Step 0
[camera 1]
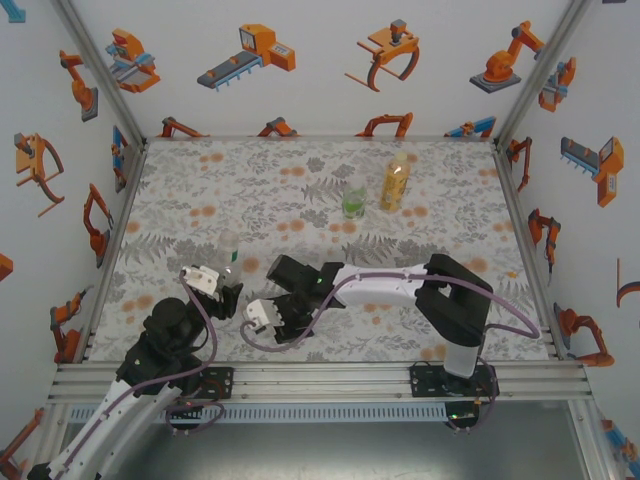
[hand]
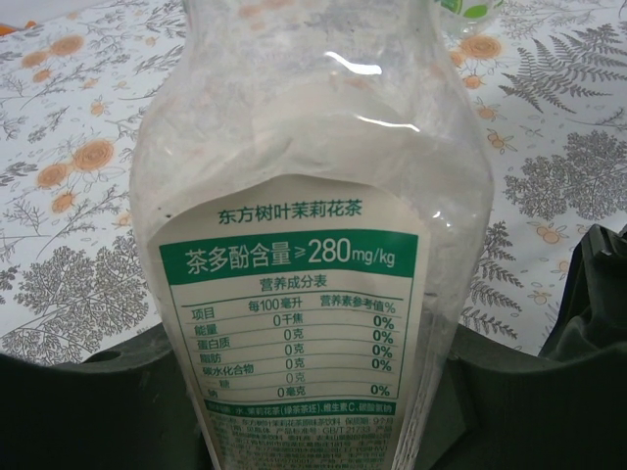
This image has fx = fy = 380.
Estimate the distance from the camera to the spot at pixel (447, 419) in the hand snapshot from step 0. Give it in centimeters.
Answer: 7.2
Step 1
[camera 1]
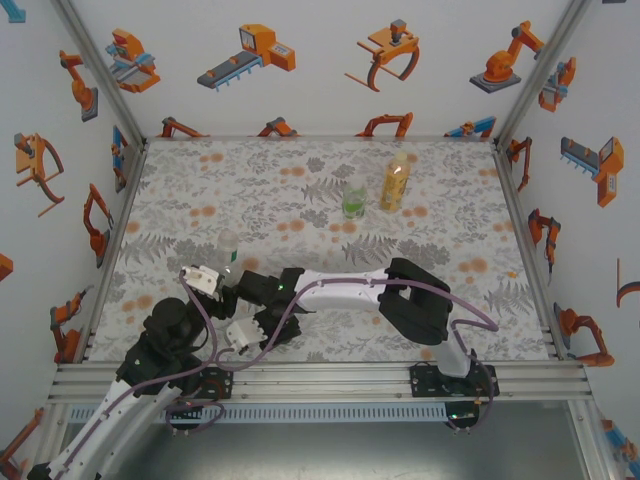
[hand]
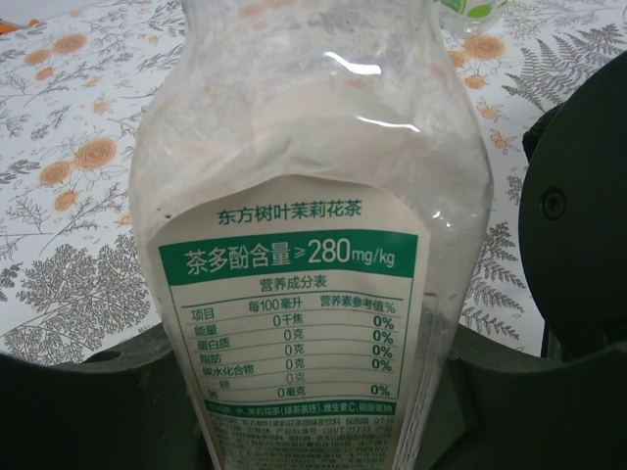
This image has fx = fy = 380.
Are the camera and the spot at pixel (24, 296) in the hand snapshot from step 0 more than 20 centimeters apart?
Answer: yes
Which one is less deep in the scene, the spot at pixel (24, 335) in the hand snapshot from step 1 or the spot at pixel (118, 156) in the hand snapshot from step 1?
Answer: spot at pixel (24, 335) in the hand snapshot from step 1
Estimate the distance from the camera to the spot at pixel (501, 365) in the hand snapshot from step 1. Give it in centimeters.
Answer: 6.6
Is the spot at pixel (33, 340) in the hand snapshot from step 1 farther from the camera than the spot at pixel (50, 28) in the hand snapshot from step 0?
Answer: no
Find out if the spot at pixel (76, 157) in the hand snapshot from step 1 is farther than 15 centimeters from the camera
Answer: yes
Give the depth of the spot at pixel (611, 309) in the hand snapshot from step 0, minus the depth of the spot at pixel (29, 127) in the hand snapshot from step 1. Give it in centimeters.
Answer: -26.5
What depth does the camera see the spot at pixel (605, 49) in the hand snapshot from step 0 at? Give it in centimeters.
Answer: 38.1
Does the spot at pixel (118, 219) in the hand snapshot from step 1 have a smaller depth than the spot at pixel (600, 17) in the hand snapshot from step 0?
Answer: yes
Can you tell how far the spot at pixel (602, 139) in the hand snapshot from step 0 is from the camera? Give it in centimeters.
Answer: 32.6
